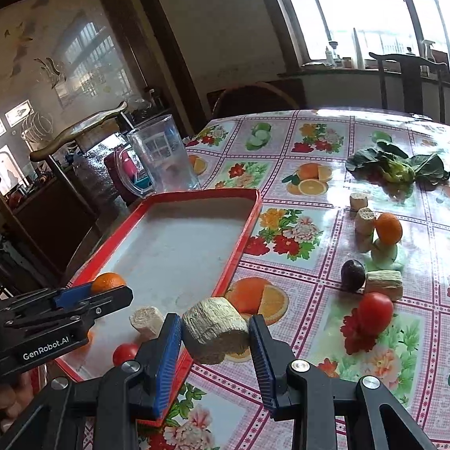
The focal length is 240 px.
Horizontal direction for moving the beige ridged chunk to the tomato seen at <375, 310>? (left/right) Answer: Right
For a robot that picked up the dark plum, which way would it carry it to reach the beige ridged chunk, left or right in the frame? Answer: Left
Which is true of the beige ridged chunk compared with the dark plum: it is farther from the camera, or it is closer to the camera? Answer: Closer
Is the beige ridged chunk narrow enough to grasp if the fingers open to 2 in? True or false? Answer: True
